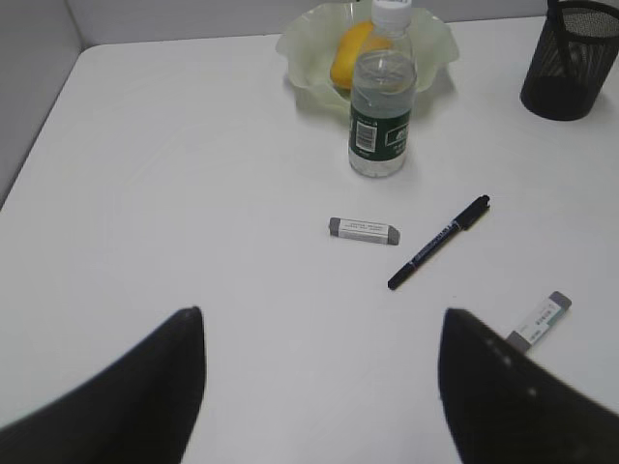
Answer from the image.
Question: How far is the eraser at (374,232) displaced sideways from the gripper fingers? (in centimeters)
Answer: 5.5 right

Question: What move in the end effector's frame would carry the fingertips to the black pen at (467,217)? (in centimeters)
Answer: 14.1 right, 8.5 down, 31.3 forward

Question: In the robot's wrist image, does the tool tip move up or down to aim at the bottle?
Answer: up

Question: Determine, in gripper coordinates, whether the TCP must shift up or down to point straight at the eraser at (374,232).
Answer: down

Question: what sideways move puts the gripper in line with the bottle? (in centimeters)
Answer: 6.0 right

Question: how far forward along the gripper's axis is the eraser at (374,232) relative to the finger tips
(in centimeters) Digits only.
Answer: 30.0

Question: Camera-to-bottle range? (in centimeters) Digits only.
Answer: 40.8

